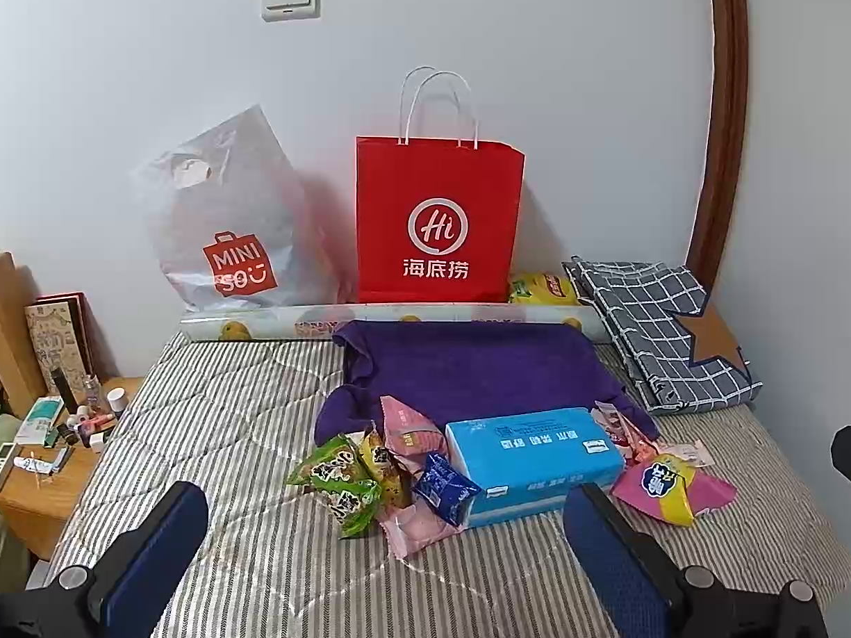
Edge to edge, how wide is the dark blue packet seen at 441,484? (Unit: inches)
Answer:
1.8 inches
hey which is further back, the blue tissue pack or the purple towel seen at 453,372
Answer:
the purple towel
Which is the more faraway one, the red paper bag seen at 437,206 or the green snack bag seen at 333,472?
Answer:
the red paper bag
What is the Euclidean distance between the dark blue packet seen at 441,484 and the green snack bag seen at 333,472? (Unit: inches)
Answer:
3.4 inches
